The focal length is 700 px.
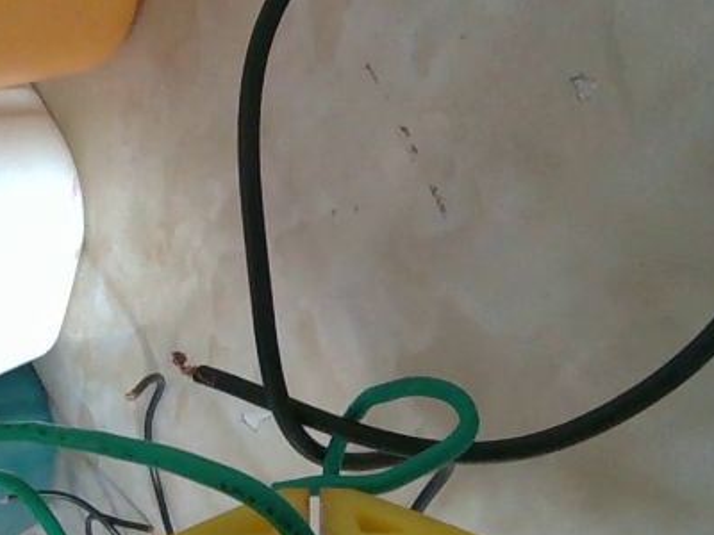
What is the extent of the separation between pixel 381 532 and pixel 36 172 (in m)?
0.224

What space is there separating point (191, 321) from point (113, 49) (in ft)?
0.310

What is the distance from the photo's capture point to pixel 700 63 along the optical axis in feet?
0.363

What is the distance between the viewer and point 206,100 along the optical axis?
203 millimetres

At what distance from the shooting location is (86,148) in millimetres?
267

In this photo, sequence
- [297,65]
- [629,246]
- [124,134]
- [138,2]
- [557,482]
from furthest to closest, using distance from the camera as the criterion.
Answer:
1. [124,134]
2. [138,2]
3. [297,65]
4. [557,482]
5. [629,246]

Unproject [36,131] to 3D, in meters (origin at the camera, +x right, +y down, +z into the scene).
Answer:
(-0.123, -0.052, 0.260)

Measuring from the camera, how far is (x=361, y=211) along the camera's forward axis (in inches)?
6.72

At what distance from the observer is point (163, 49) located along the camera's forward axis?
212 millimetres

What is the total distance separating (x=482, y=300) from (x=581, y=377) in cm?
2.5

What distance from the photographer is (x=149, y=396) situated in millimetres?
286

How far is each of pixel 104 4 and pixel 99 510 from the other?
0.277m

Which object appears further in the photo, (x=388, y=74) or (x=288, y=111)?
(x=288, y=111)

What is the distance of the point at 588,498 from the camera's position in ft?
0.481

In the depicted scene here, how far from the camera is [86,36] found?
0.659ft

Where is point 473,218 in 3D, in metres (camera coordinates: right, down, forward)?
(0.024, -0.010, 0.148)

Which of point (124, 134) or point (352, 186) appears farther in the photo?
point (124, 134)
